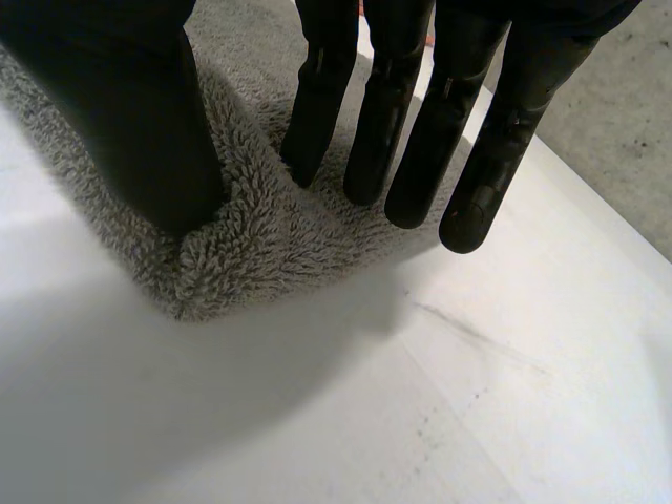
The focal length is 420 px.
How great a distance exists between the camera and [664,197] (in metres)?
0.527

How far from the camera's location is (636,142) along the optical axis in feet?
1.747

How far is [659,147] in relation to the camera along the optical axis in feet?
1.702

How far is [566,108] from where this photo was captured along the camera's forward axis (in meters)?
0.575

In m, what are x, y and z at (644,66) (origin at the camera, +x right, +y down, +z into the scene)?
(0.389, -0.227, 0.512)

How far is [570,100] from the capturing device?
1.868 feet

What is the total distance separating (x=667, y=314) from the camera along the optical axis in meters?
0.358

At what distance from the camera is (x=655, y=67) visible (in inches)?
19.91

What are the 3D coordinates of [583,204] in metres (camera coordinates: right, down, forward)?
(0.279, -0.049, 0.457)

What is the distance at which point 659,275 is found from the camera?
0.442m

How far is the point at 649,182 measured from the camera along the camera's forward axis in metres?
0.533
